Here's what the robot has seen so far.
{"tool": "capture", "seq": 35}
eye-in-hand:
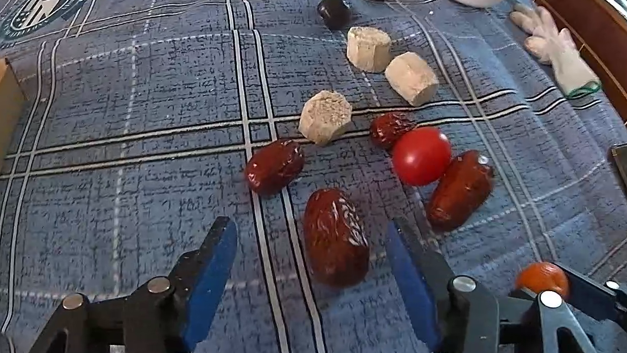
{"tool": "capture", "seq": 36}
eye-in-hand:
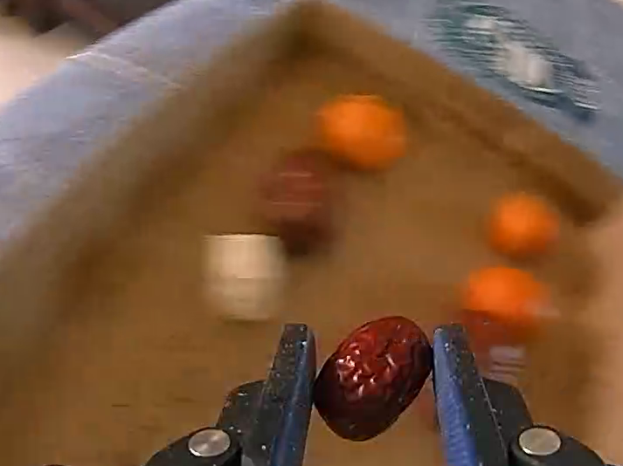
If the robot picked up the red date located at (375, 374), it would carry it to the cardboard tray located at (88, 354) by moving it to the left in the frame.
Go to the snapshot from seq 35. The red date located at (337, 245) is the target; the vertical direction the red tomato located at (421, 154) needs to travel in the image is down.
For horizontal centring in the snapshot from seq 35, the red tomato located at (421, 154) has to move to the left.
